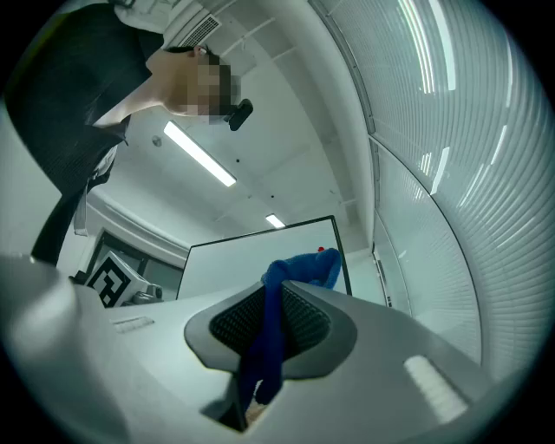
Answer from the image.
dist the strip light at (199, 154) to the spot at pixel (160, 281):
218cm.
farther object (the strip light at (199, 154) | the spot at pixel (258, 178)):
The spot at pixel (258, 178).
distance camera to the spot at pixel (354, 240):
298cm.
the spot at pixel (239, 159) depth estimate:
205cm.
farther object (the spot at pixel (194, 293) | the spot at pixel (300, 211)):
The spot at pixel (300, 211).
